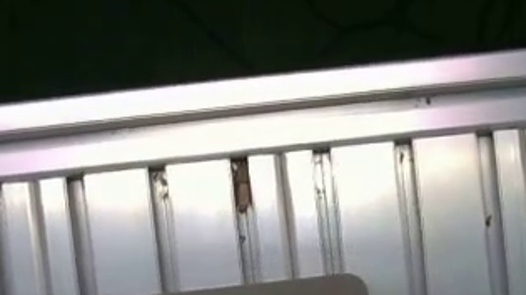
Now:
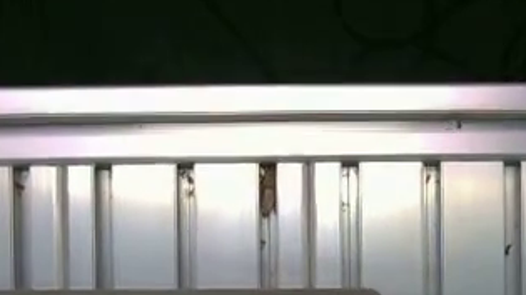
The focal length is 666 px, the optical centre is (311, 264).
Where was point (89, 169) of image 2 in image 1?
[61, 181]
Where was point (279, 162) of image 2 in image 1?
[250, 156]
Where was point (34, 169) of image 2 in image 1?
[6, 186]
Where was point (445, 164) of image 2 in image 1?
[416, 141]
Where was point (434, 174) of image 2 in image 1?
[408, 152]
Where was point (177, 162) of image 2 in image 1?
[148, 166]
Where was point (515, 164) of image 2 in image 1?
[487, 134]
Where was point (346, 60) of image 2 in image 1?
[320, 46]
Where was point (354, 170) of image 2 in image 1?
[327, 157]
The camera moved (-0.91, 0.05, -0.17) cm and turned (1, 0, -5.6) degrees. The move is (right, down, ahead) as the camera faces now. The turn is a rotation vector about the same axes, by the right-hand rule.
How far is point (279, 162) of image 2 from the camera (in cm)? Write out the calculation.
Same point in image 1: (250, 156)
Lens distortion: small
Corrected for the turn = (250, 156) rotated by (-1, 0, 5.6) degrees = (260, 162)
Shift in x = 260 - 279 = -19 px
Pixels from centre = 260 - 311 = -51 px
Depth = (focal length · move right - pixels from centre · move ahead) / shift = (666 · (-0.91) - (-51) · (-0.17)) / (-19) = (-606.06 - 8.67) / (-19) = -614.73 / (-19) = 32.4 cm
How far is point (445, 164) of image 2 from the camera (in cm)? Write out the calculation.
Same point in image 1: (416, 141)
Lens distortion: small
Corrected for the turn = (416, 141) rotated by (-1, 0, 5.6) degrees = (427, 164)
Shift in x = 427 - 445 = -18 px
Pixels from centre = 427 - 311 = 116 px
Depth = (focal length · move right - pixels from centre · move ahead) / shift = (666 · (-0.91) - 116 · (-0.17)) / (-18) = (-606.06 - (-19.72)) / (-18) = -586.34 / (-18) = 32.6 cm
